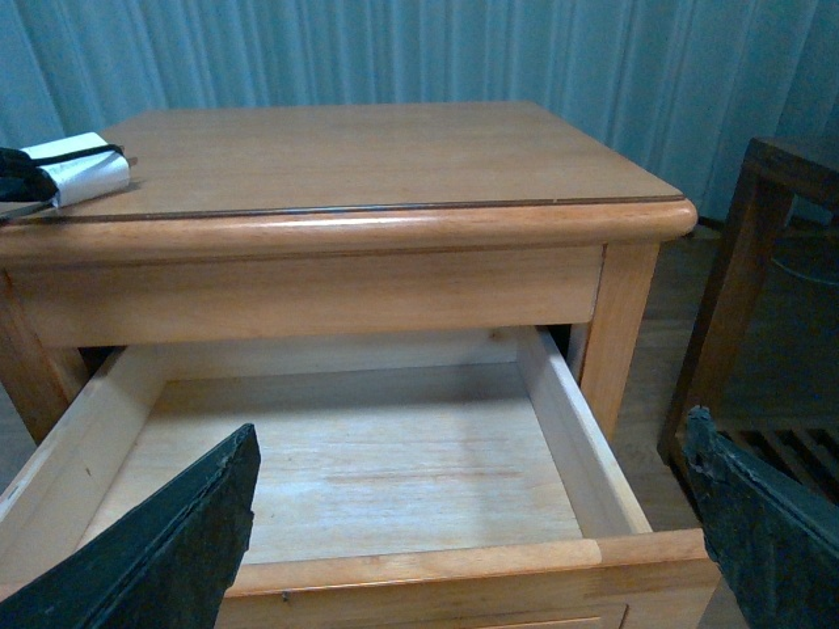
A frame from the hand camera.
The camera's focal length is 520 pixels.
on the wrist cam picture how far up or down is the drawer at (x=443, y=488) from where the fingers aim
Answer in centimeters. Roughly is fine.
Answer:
down: 23 centimeters
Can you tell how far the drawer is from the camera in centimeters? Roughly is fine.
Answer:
38 centimeters
